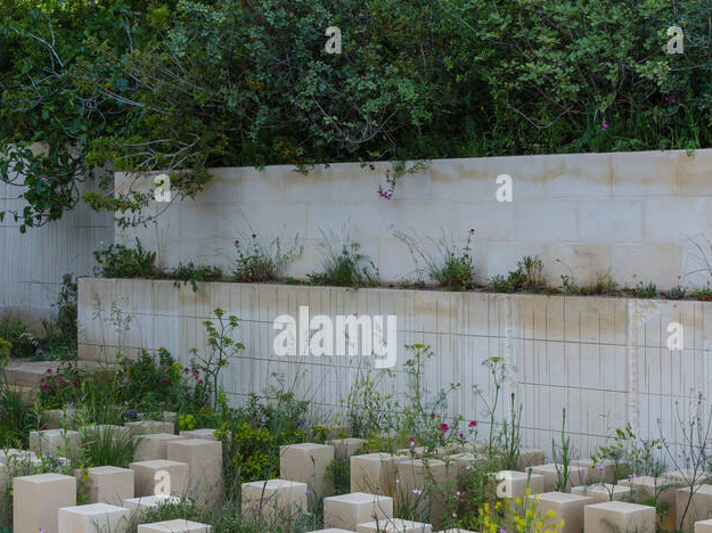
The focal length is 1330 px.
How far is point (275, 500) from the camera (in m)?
7.332
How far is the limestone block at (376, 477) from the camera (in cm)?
795.3
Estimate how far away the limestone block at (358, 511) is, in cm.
695.3
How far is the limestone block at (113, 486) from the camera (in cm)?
775.4
